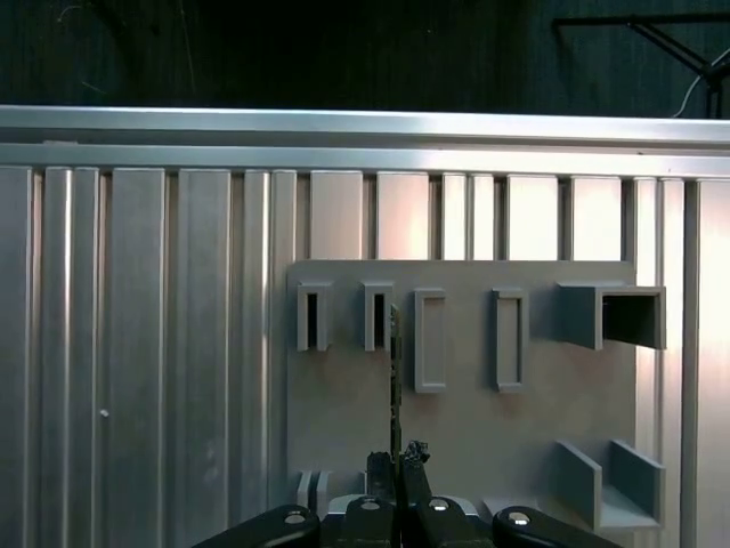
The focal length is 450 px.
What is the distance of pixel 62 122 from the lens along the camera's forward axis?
0.264 m

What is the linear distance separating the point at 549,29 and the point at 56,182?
45.90 inches

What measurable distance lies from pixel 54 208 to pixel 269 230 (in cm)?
12.9

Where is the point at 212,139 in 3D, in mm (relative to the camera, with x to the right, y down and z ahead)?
(-91, -84, 271)

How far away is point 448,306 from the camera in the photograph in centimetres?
26.5

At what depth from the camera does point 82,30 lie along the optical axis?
3.524ft

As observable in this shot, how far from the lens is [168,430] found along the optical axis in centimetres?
26.8

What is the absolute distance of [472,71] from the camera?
107.2 centimetres

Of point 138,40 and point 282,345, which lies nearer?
point 282,345

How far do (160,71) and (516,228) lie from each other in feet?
3.570

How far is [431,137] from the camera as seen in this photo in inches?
10.64

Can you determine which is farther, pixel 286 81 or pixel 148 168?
pixel 286 81

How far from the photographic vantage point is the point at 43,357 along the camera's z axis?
10.44 inches

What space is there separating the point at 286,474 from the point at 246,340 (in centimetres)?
8.2

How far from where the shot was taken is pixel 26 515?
10.59 inches

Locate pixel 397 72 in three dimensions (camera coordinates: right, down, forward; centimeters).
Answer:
(8.1, -49.2, 106.8)

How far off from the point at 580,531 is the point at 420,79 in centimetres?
110.8

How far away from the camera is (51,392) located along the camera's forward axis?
26.6cm

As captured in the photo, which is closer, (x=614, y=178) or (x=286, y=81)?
(x=614, y=178)

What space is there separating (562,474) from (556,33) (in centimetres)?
113.6

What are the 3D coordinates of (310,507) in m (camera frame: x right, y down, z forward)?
(-0.029, 0.125, 0.248)
